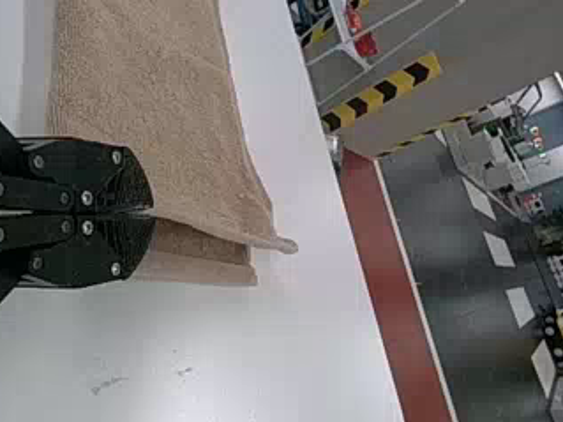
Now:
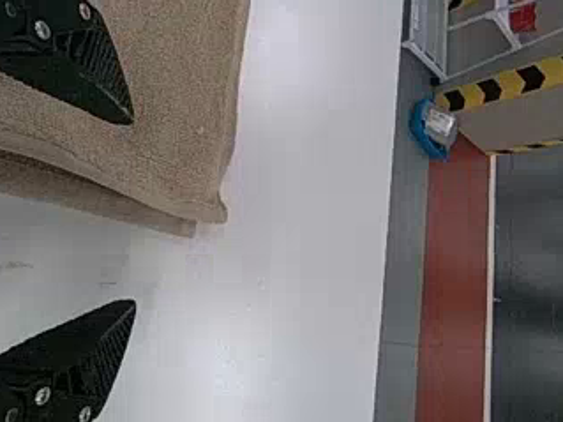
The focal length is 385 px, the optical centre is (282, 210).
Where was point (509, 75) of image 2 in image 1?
[368, 91]
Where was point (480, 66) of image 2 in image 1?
[343, 89]
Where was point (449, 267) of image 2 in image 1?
[373, 267]
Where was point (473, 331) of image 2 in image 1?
[410, 317]
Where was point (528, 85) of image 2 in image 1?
[386, 96]
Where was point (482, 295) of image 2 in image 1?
[407, 283]
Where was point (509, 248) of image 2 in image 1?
[412, 234]
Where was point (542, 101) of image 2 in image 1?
[400, 107]
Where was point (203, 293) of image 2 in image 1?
[252, 353]
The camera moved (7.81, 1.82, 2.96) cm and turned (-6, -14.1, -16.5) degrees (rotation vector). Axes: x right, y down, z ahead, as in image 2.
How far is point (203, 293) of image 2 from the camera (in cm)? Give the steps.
In image 1: (252, 353)
Lens distortion: small
Corrected for the turn = (252, 353) rotated by (6, 14.1, 16.5) degrees = (313, 308)
Shift in x = 313 - 203 = 110 px
Pixels from centre = 313 - 282 = 31 px
Depth = (focal length * move right - pixels from centre * move ahead) / shift = (385 * 7.81 - 31 * 2.96) / 110 = (3006.85 - 91.76) / 110 = 2915.09 / 110 = 26.5 cm
